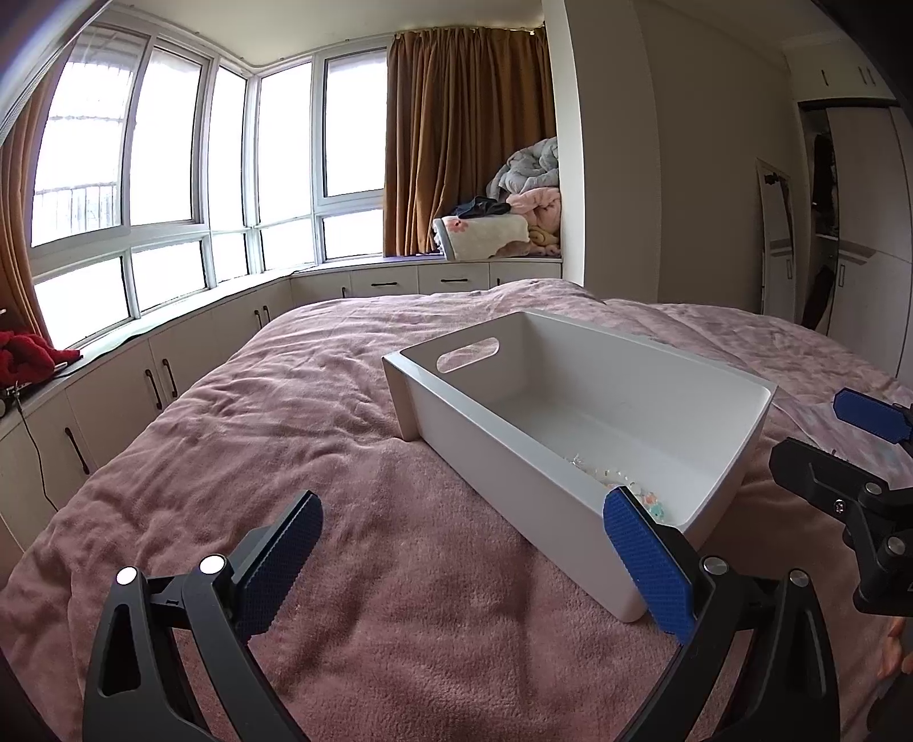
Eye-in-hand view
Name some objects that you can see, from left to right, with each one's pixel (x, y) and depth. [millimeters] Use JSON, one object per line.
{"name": "white cabinet", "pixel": [186, 351], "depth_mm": 913}
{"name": "white cabinet", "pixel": [275, 299], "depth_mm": 1521}
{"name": "white cabinet", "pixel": [315, 287], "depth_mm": 1697}
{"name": "white cabinet", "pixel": [395, 280], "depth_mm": 1699}
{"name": "white cabinet", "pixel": [444, 277], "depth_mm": 1690}
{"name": "white cabinet", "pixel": [501, 273], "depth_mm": 1676}
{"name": "white plastic storage bin", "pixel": [506, 401], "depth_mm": 412}
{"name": "gray blanket", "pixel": [536, 165], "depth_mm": 1660}

